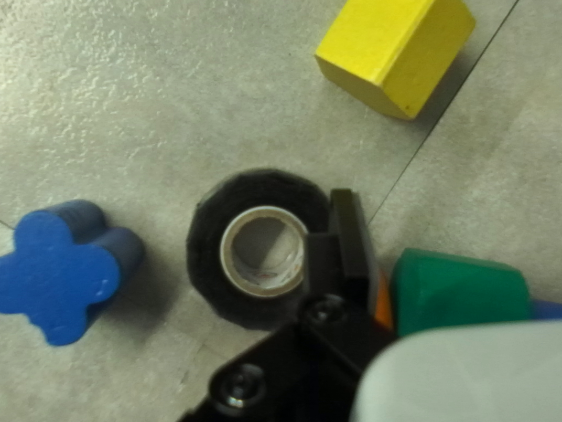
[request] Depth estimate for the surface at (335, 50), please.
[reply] 18.7 cm
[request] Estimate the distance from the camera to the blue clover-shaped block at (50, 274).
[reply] 17.6 cm
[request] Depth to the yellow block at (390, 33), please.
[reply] 17.9 cm
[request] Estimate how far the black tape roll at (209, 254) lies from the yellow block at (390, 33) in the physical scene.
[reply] 9.4 cm
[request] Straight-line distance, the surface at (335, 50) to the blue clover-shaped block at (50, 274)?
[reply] 11.8 cm
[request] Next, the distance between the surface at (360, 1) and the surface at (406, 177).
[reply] 7.1 cm
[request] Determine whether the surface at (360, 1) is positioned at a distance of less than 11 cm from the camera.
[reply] No
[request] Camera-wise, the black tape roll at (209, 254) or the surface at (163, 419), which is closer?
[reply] The black tape roll at (209, 254)
